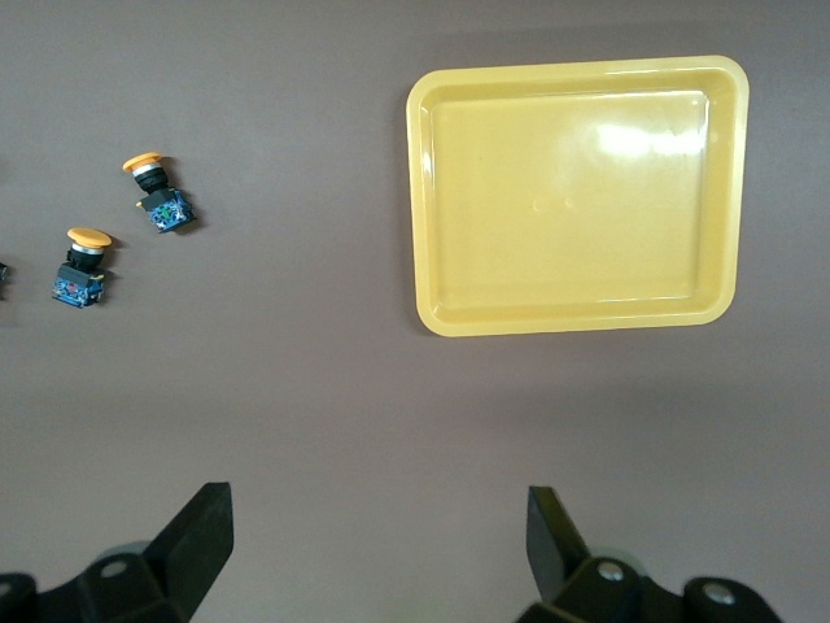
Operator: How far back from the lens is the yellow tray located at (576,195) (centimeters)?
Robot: About 53.0 cm.
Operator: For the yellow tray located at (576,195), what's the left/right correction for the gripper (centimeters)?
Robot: Right 18.2 cm.
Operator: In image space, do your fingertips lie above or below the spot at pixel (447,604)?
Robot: Above.
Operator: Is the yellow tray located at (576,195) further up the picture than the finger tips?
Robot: Yes.
